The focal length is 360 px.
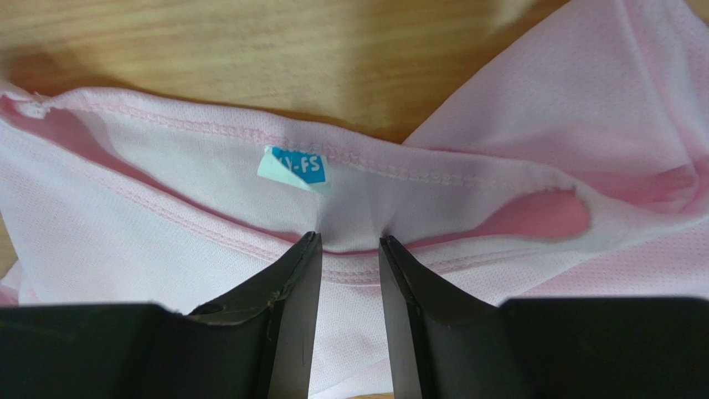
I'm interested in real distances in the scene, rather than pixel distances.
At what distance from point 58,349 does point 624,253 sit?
0.16 meters

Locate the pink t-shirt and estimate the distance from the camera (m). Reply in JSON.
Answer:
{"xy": [124, 216], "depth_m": 0.163}

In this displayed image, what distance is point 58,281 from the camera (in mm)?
184

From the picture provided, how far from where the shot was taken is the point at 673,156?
108mm

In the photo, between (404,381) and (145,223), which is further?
(145,223)

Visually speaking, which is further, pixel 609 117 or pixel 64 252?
pixel 64 252

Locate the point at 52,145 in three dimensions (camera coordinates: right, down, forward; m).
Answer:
(-0.122, -0.022, 0.145)

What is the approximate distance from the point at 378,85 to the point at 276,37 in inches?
1.35

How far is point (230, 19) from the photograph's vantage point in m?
0.11

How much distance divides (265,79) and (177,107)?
37mm

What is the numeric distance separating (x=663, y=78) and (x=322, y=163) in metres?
0.10

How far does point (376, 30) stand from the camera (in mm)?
101

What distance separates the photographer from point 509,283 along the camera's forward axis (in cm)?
14.2

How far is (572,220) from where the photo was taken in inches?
4.70

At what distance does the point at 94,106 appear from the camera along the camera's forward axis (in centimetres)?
13.4

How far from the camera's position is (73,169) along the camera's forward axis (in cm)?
15.3

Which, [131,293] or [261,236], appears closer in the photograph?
[261,236]

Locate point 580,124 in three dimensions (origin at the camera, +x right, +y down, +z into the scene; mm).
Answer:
(71, -22, 108)
